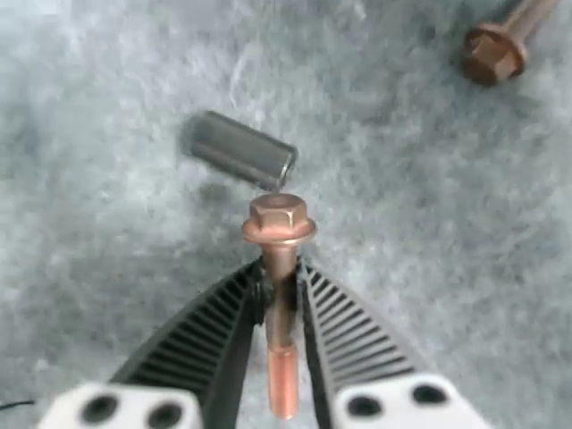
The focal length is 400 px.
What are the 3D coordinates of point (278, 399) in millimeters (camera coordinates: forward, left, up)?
(127, 2, -58)

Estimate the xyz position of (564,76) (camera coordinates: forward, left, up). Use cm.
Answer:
(12.7, -8.8, 4.4)

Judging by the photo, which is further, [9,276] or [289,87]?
[9,276]

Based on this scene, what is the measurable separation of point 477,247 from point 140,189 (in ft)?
0.40

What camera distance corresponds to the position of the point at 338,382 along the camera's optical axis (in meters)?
0.08

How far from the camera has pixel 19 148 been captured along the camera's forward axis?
15.8 centimetres

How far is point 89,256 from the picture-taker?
15.8cm

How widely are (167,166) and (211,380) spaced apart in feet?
0.29

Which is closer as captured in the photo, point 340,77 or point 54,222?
point 340,77

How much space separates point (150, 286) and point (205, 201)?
0.04 metres

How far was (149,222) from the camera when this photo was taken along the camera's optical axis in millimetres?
153

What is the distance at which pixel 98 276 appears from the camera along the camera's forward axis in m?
0.16

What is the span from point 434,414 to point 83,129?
148 mm

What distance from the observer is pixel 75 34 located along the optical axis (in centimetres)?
14.9

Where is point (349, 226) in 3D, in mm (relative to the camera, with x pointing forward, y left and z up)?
(142, -22, -4)

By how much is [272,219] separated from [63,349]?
114 mm

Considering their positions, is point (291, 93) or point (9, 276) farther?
point (9, 276)

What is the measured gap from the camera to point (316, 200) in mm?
143

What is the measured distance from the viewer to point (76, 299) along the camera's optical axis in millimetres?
161

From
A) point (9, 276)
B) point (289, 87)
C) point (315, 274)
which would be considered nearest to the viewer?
point (315, 274)

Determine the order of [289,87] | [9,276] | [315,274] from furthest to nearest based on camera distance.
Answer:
1. [9,276]
2. [289,87]
3. [315,274]

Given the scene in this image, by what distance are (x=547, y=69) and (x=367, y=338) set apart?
104 mm

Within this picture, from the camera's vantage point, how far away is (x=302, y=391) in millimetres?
150
